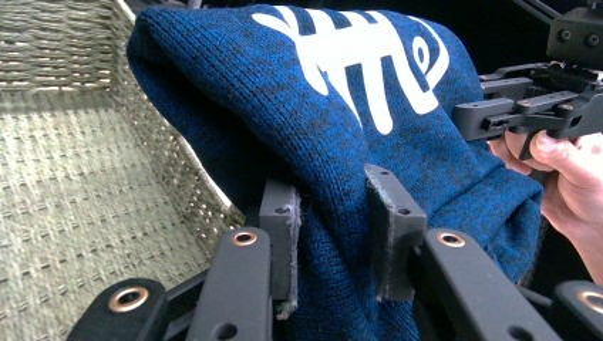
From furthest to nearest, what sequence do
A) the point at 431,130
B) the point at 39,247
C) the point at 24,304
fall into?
the point at 39,247 → the point at 24,304 → the point at 431,130

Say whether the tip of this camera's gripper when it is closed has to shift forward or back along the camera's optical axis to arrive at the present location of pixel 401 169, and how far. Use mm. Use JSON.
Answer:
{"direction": "forward", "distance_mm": 40}

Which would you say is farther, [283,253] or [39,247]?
[39,247]

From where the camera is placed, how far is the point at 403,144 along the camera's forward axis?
16.0 centimetres

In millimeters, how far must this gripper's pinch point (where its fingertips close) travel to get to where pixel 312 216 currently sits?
27

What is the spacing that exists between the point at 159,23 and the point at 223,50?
0.75 inches

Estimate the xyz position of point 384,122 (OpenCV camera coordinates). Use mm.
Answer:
(41, -24, 154)

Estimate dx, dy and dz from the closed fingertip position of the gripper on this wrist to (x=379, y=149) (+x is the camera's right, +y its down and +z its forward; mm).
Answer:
(27, -17, 32)

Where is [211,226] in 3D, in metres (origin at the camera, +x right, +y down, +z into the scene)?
(-0.075, 0.046, 0.257)

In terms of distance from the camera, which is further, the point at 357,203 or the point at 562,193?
the point at 562,193

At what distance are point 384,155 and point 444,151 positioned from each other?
0.047m

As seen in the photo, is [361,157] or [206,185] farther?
[206,185]

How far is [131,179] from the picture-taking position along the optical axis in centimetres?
29.2

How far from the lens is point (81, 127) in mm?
305

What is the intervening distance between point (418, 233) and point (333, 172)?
0.026m

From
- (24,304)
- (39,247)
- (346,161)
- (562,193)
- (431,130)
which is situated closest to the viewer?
(346,161)

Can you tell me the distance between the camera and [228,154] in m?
0.094

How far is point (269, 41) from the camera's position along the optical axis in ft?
0.271

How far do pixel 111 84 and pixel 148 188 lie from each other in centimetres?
14.0

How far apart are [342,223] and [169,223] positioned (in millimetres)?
238

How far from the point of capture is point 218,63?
73 mm

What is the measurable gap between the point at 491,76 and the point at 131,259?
12.85 inches

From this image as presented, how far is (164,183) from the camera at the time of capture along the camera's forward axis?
0.996 ft

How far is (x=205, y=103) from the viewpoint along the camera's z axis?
92 mm

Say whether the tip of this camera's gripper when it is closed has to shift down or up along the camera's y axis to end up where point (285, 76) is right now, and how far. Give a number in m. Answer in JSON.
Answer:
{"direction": "up", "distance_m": 0.032}

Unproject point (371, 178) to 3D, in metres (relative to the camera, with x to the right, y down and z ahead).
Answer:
(0.020, 0.002, 0.088)

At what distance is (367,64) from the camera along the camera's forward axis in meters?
0.148
